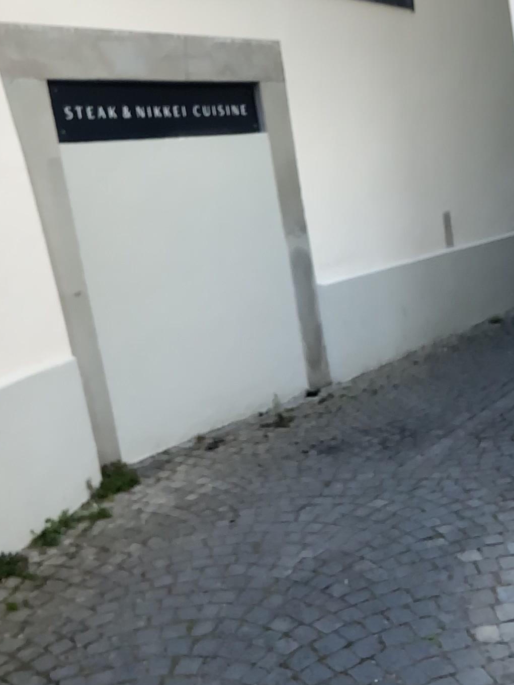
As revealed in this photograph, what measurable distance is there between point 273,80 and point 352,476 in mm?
2552

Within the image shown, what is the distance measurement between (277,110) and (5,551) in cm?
301

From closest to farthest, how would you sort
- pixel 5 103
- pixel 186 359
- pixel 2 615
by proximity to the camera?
pixel 2 615 < pixel 5 103 < pixel 186 359

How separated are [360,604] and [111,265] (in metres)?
2.19

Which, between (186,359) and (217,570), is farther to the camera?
(186,359)

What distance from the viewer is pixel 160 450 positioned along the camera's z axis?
417cm

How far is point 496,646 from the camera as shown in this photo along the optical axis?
2.12 metres

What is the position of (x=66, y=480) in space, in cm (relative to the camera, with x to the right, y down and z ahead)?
(-82, 59, 351)

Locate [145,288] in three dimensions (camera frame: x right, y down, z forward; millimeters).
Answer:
(-567, -278, 4140)

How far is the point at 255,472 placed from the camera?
3716mm

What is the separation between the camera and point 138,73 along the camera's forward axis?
162 inches

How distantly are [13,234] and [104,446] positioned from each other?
1.11 m

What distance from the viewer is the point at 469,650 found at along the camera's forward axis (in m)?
2.12

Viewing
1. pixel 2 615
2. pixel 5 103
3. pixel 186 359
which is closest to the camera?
pixel 2 615

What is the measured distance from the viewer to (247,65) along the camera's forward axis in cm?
468

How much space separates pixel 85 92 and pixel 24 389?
1.52m

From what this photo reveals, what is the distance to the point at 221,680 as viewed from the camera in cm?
214

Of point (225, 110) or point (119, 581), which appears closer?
point (119, 581)

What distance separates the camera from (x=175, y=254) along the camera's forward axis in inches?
169

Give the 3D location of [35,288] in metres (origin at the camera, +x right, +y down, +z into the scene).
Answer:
(-0.95, -0.24, 3.50)

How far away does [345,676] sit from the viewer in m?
2.08

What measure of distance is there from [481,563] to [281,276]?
2.67 m

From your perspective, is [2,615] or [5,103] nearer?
[2,615]
